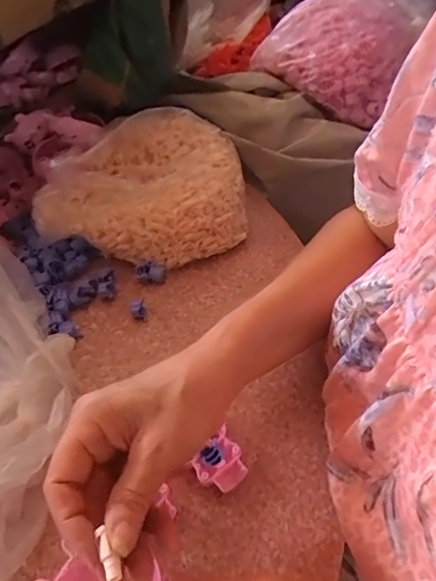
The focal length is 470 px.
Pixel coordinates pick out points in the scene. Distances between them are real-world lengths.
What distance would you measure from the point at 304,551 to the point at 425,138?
26.7 cm

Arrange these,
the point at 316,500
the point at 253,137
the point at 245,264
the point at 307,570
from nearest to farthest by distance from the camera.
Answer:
the point at 307,570 < the point at 316,500 < the point at 245,264 < the point at 253,137

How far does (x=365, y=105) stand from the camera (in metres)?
0.608

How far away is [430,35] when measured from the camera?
0.253 m

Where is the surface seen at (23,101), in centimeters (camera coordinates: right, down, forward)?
(-26.5, -25.8, 65.5)

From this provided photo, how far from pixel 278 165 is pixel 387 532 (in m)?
0.458

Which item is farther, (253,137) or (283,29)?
(283,29)

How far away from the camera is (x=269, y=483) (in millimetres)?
340

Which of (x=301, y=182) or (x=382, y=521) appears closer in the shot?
(x=382, y=521)

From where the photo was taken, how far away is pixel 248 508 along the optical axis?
326 millimetres

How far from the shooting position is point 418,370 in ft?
0.778

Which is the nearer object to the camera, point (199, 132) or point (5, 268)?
point (5, 268)

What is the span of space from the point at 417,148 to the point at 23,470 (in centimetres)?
30.3

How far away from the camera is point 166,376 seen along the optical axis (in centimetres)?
26.4

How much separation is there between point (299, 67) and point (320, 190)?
0.526 feet

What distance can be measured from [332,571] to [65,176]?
16.40 inches

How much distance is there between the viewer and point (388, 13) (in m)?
0.617

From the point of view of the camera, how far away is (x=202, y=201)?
49.2 cm

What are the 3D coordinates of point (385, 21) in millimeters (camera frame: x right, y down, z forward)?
(213, -343, 610)

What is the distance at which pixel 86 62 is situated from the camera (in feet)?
2.056

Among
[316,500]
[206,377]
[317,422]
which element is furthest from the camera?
[317,422]

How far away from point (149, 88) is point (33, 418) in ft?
1.659

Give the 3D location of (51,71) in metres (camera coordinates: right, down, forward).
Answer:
(-0.236, -0.311, 0.683)
